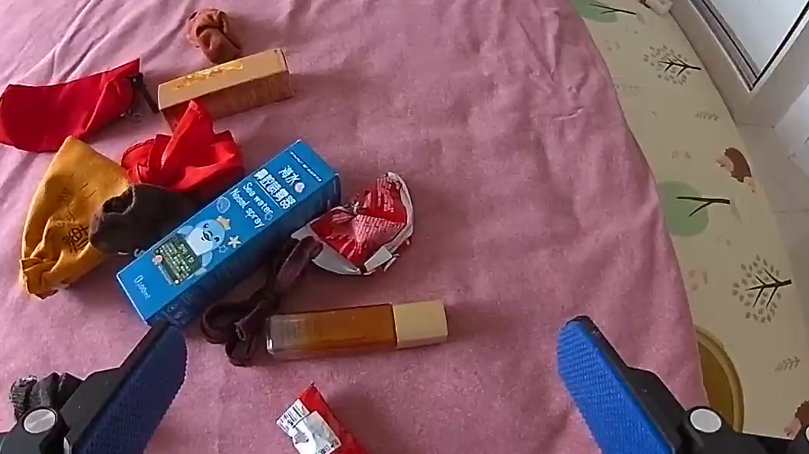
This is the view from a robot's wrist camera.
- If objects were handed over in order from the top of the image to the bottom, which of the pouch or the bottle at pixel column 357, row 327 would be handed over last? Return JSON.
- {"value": "the bottle"}
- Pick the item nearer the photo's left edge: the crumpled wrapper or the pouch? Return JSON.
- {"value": "the pouch"}
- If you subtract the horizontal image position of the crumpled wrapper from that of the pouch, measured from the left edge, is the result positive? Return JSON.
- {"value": "no"}
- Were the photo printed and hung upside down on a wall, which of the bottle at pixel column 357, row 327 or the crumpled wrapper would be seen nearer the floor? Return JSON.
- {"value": "the crumpled wrapper"}
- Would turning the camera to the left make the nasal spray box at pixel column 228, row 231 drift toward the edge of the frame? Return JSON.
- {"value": "no"}
